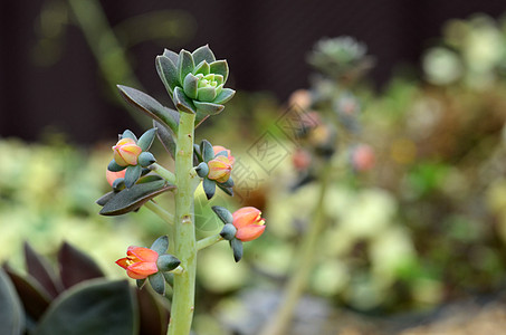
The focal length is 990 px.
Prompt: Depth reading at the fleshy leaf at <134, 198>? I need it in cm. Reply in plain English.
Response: That's 39.1 cm.

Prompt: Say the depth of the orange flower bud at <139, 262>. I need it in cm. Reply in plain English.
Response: Looks like 38.8 cm.

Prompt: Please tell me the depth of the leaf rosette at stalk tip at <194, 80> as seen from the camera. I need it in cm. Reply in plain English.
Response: Approximately 38.3 cm.

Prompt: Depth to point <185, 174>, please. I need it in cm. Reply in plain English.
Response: Close to 39.4 cm.

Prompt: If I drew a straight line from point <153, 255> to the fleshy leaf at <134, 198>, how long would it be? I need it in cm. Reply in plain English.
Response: Around 2.4 cm, point to point.

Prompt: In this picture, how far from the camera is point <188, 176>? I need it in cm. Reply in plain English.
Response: It's about 39.4 cm away.

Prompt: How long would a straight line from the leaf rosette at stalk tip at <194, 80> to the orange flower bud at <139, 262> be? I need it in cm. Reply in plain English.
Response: My estimate is 7.4 cm.

